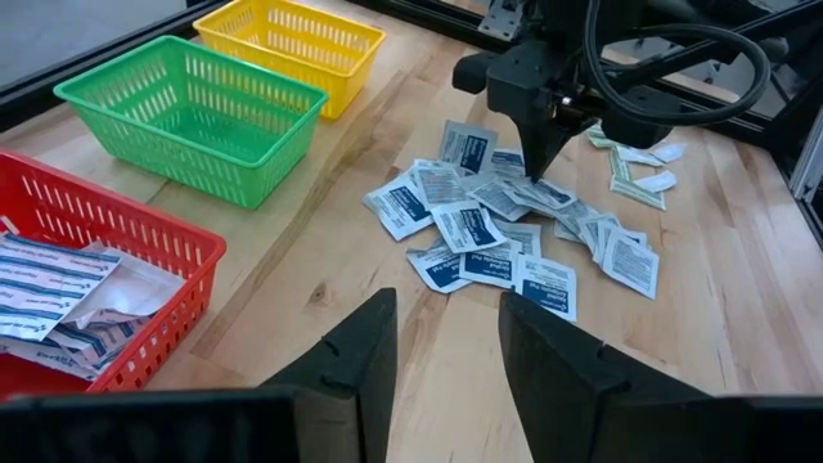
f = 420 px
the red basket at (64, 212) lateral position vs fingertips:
Left by 0.218 meters.
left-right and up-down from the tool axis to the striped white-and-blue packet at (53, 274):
Left by 0.203 meters, down by 0.039 meters.
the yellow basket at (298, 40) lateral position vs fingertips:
Left by 0.141 meters.
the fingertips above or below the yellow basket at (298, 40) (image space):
Below.
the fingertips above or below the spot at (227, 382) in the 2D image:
Above.
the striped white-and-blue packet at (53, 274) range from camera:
0.219 meters.
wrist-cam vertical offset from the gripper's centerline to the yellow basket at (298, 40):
Up by 0.102 meters.
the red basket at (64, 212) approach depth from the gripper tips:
0.137 meters.
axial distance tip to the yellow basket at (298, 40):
0.411 meters.
